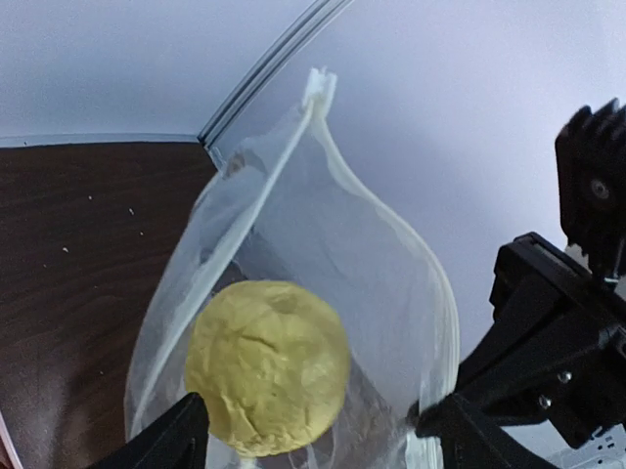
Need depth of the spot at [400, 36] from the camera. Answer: The depth is 45.6 cm.
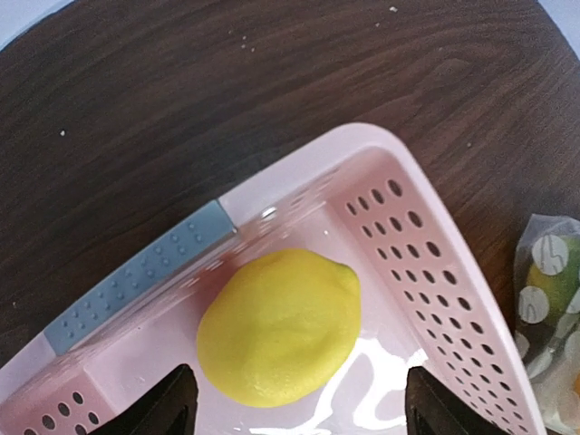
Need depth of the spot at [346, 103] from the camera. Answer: The depth is 19.4 cm.
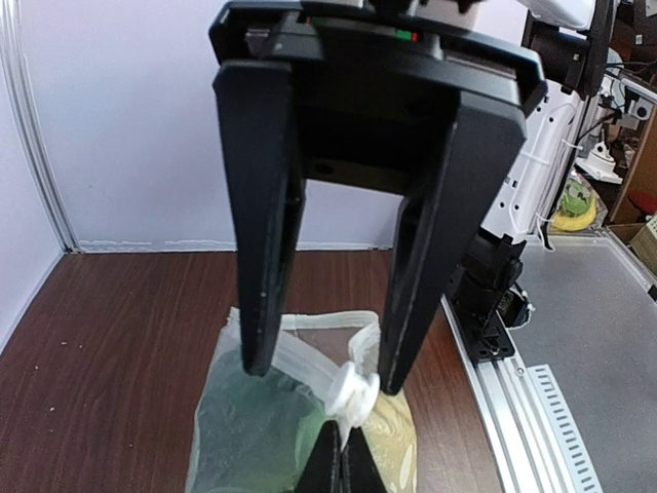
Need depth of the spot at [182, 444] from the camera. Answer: The depth is 31.3 cm.
